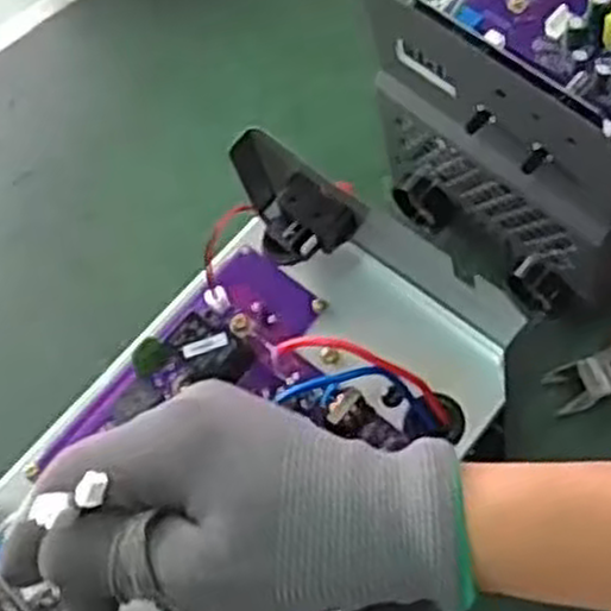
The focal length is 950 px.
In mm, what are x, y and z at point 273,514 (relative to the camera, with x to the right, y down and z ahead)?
(-8, 61, 296)

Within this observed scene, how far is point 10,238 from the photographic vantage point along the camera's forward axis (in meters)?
0.651

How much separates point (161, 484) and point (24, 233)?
0.386m

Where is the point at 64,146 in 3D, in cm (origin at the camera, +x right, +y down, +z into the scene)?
(-16.5, -11.2, 67.0)

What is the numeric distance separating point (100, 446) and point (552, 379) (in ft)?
0.978

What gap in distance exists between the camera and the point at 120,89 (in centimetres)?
67.7

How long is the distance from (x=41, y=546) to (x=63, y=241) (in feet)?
1.156

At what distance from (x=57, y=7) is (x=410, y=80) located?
0.368 metres

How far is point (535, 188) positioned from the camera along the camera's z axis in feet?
1.453

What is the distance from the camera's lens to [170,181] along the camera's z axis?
644 millimetres

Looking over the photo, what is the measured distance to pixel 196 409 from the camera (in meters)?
0.311

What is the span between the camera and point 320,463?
1.001 feet

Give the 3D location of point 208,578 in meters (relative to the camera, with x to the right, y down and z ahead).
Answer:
(-0.028, 0.080, 0.297)

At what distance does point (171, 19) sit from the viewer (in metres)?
0.686

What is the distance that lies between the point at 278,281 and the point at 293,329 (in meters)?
0.024

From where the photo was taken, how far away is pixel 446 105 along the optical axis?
0.456m

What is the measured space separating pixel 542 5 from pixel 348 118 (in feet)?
0.572

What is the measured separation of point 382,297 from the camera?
44.5 centimetres
